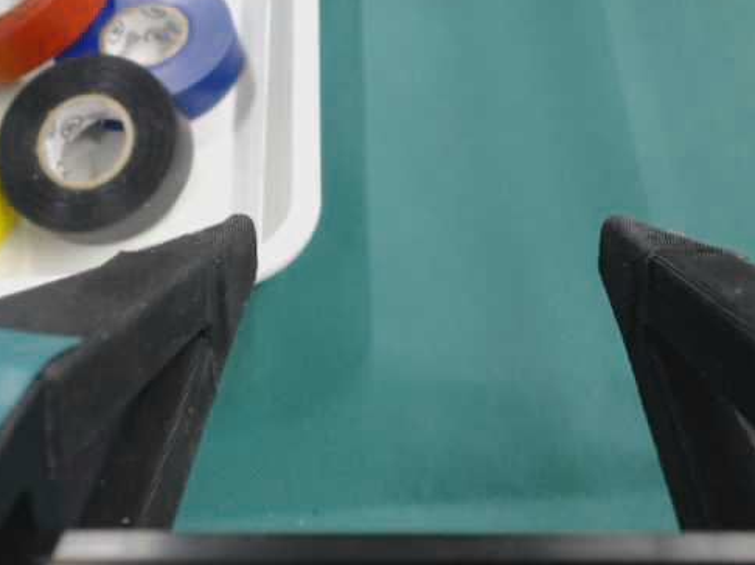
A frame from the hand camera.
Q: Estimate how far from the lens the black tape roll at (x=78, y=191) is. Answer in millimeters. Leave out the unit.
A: 359
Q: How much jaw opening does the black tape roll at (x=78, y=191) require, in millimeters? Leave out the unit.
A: 69
